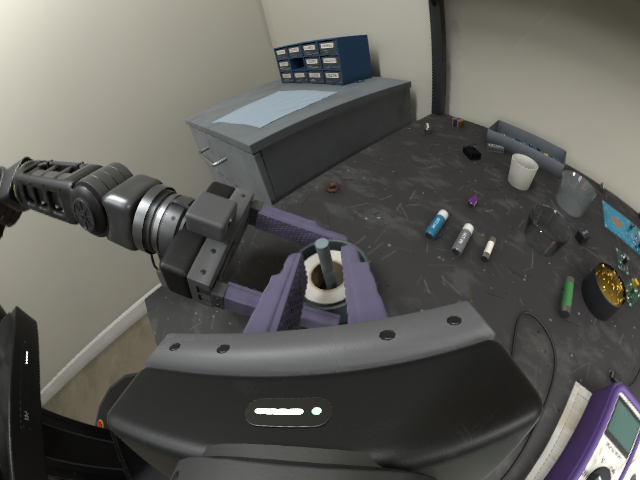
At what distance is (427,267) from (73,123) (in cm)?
119.0

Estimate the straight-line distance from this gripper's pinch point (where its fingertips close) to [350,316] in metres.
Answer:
0.09

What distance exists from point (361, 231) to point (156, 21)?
1.10 meters

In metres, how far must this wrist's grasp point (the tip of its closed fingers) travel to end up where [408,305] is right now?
0.11

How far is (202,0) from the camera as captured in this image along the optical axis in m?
0.57

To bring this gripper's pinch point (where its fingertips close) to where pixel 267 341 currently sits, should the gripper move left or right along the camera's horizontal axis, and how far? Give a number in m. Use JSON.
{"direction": "left", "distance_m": 0.019}

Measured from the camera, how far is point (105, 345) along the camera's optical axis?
38.48 inches

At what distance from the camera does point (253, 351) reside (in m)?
0.07

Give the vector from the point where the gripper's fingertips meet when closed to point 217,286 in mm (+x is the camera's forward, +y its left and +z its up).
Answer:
(-6, 83, -18)

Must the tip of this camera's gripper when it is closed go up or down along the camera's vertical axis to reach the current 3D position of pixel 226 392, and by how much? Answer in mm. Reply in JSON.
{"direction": "down", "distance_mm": 20}

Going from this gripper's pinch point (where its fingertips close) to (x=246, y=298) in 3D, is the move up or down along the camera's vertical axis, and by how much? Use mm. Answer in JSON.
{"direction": "down", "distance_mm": 28}

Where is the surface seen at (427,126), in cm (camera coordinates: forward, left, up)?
(47.1, -24.0, 25.3)

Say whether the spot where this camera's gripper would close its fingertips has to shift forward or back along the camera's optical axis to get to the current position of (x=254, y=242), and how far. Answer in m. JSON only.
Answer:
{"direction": "forward", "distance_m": 0.150}

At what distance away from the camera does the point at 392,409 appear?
40 mm

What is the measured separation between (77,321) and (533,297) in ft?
5.66

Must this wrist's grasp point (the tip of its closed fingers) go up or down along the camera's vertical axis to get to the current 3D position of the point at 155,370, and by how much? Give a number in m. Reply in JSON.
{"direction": "down", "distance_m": 0.023}

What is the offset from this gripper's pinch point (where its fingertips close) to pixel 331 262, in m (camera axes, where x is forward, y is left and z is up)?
(0.028, -0.007, -0.001)

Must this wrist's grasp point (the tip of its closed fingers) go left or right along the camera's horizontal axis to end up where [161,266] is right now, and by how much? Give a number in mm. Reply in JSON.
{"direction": "left", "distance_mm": 125}

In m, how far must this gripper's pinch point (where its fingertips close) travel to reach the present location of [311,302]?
0.05

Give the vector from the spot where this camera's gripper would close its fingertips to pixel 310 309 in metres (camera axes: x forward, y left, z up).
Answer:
(0.012, 0.011, -0.039)
